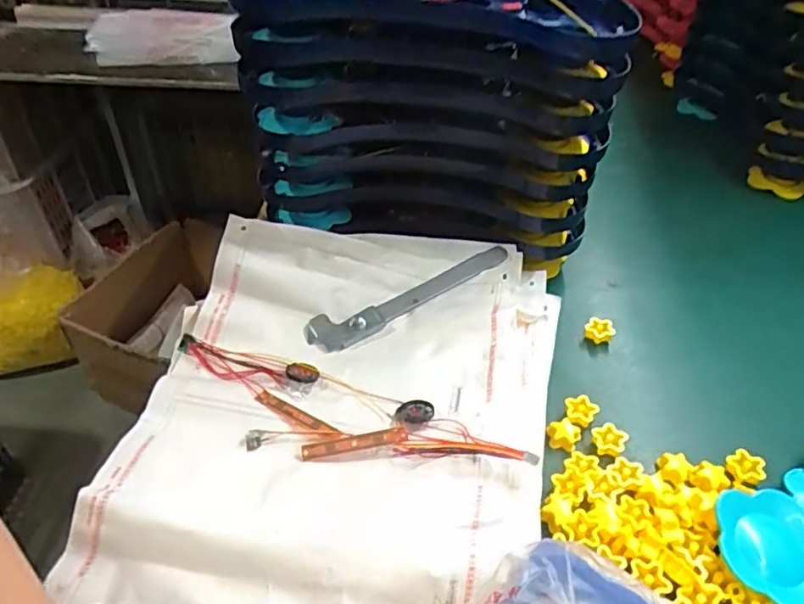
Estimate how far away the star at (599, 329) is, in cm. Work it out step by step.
Edges: (583, 331), (615, 331)
Actual size ≈ 3.1 cm
Size in the image = 615 - 583 = 32 px
Focal length ≈ 600 px
Distance = focal length × actual size / size in the image = 600 × 3.1 / 32 = 58.1 cm
